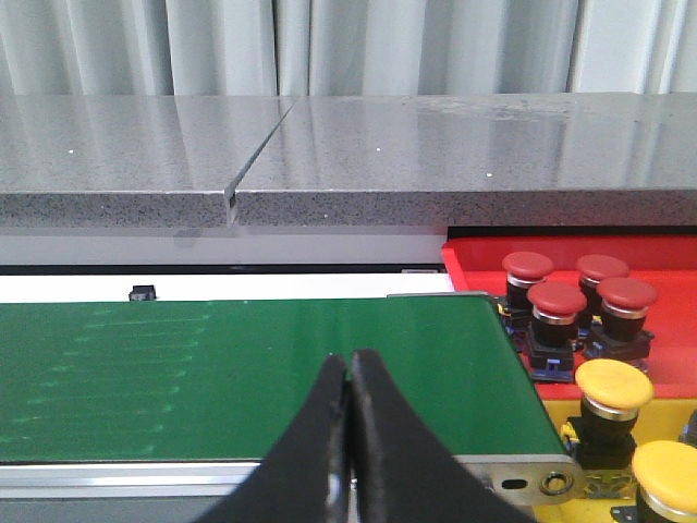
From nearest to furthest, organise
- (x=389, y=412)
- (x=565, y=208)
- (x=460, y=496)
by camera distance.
(x=460, y=496) < (x=389, y=412) < (x=565, y=208)

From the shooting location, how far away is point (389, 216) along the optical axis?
53.5cm

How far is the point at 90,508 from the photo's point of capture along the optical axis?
26.0 cm

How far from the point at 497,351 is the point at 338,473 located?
0.277 metres

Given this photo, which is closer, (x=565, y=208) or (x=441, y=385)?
(x=441, y=385)

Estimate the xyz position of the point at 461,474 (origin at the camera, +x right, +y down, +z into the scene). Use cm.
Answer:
(1.5, 2.9, 7.0)

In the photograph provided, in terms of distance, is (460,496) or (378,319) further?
(378,319)

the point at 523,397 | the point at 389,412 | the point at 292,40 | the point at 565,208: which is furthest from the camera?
the point at 292,40

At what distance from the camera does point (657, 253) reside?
0.553 meters

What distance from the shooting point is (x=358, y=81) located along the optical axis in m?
1.116

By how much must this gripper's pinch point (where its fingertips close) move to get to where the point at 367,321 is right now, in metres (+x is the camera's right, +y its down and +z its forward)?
(0.012, 0.017, 0.242)

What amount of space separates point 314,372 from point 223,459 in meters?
0.076

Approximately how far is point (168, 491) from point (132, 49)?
1045mm

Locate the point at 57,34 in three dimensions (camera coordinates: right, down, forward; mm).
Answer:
(-600, -446, 1125)

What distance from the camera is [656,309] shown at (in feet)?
1.617

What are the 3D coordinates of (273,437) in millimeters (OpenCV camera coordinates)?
(-35, 93, 266)

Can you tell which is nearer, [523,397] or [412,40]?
[523,397]

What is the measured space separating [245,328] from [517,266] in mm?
211

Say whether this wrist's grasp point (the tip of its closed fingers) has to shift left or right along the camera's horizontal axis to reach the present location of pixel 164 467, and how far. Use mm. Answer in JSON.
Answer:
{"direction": "left", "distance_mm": 87}

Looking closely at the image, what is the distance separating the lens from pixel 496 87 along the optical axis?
109.0cm

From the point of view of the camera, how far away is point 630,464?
0.297 metres

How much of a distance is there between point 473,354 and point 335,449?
264mm

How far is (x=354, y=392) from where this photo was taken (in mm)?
93

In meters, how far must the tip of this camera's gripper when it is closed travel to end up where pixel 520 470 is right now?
0.169

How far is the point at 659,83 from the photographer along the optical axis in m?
1.064

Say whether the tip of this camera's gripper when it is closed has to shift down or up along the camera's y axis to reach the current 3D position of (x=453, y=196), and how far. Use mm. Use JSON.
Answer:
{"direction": "up", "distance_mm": 83}

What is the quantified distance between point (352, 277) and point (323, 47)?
0.661m
